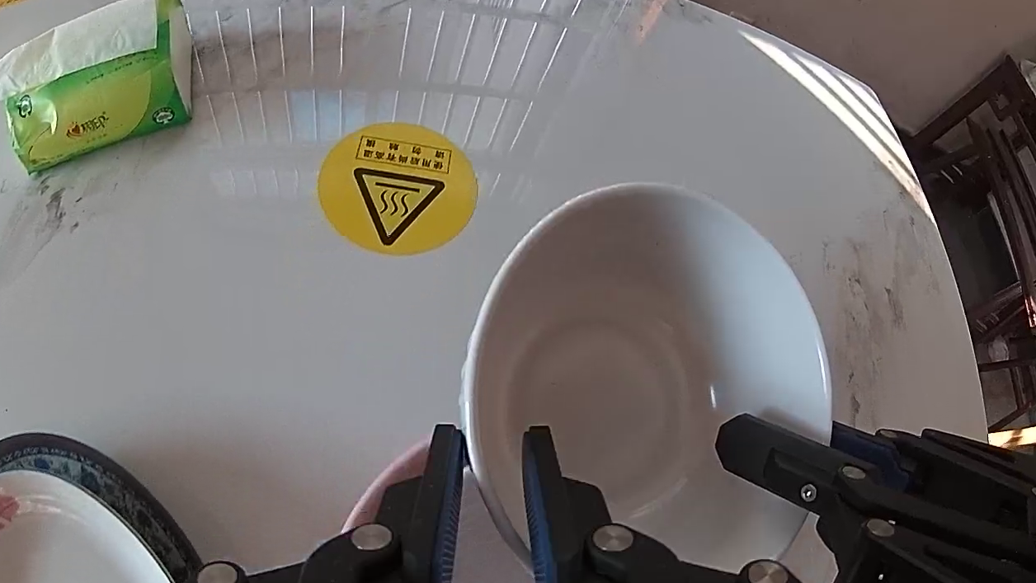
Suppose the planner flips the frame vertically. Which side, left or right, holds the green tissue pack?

left

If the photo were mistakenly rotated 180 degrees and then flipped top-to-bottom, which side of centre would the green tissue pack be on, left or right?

right

